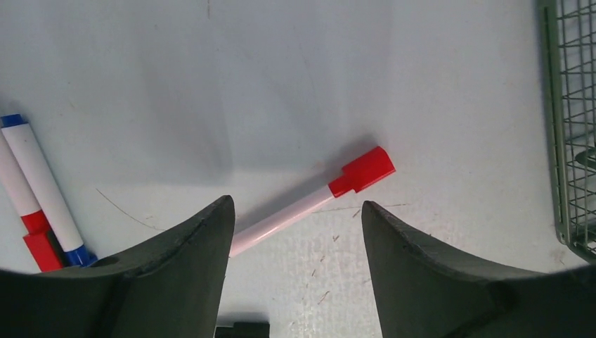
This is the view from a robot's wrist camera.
Prompt: Identify whether the marker located at (17, 132) is left or right of the gripper in the image.
Response: left

Prompt: Depth estimate for the marker located at (17, 132), please. Give it in millimetres. Just the number.
Response: 142

